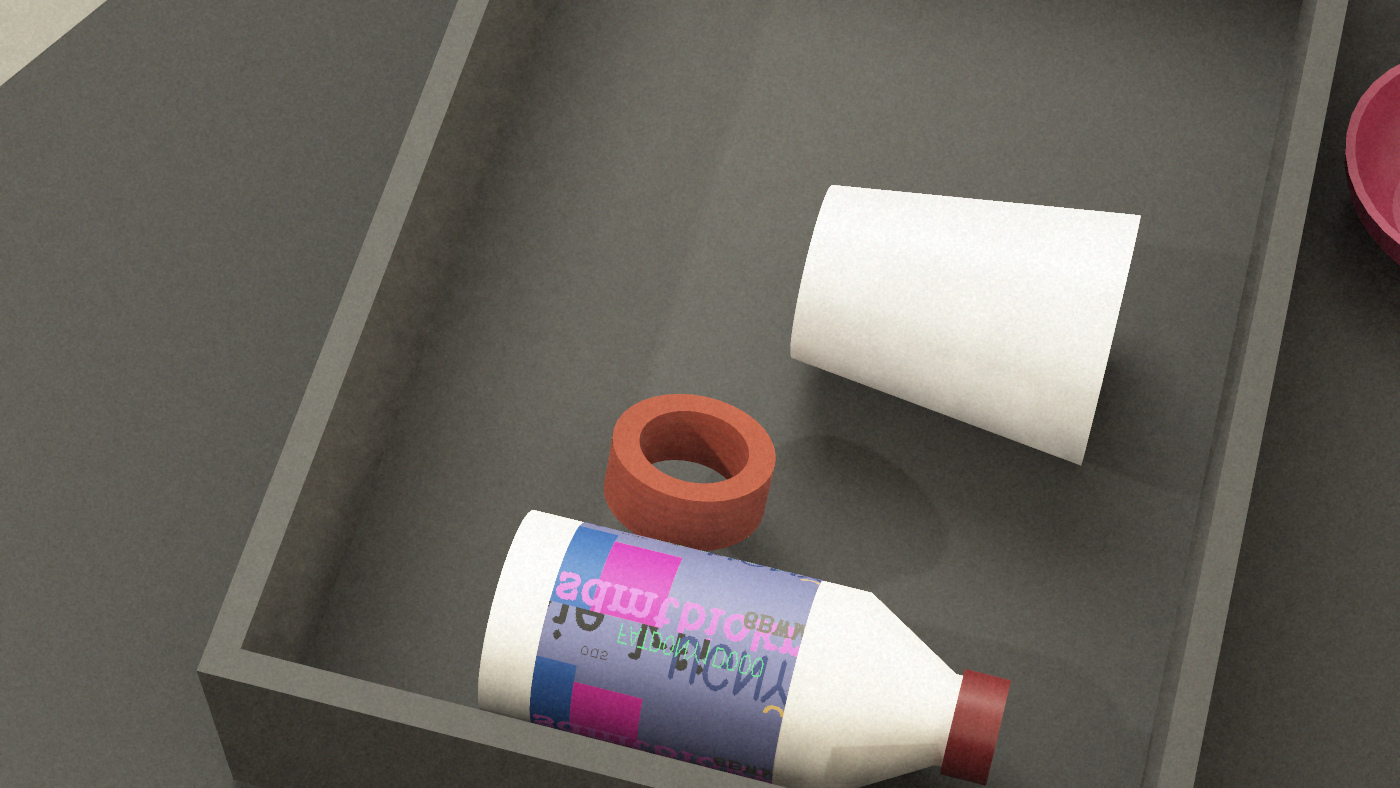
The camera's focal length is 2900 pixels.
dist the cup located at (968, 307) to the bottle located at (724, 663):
12.9 cm
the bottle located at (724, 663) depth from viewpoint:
78.5 cm
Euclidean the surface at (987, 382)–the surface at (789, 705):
11.8 cm
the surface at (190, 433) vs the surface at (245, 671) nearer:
The surface at (245, 671)
